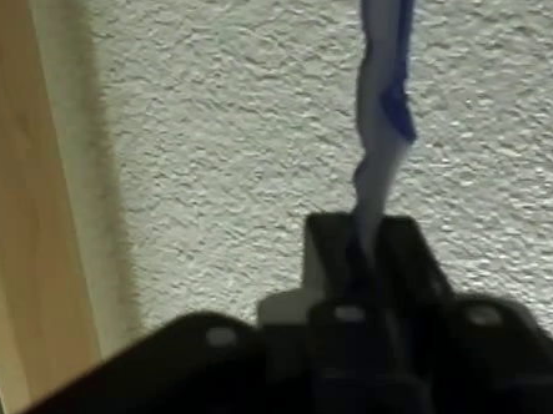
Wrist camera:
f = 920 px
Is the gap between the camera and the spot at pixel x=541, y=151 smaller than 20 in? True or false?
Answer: true
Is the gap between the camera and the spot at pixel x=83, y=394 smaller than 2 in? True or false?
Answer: false
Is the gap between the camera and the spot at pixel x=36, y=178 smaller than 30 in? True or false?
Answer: true
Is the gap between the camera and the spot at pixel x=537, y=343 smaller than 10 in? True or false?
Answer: true
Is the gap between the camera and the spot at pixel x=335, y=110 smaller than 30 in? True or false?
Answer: true
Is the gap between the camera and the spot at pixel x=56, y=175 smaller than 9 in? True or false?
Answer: false
